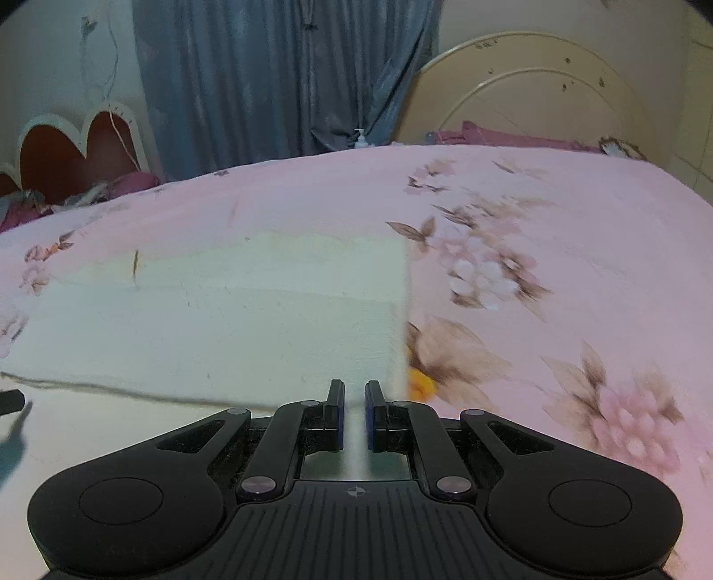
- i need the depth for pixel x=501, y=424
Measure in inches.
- 3.3 inches.
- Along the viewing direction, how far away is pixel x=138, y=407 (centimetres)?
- 18.3 centimetres.
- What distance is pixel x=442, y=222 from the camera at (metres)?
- 0.326 metres.
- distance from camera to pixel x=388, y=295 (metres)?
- 0.251 metres.
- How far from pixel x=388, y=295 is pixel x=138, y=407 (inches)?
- 7.9 inches.
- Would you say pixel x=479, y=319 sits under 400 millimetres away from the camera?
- Yes.
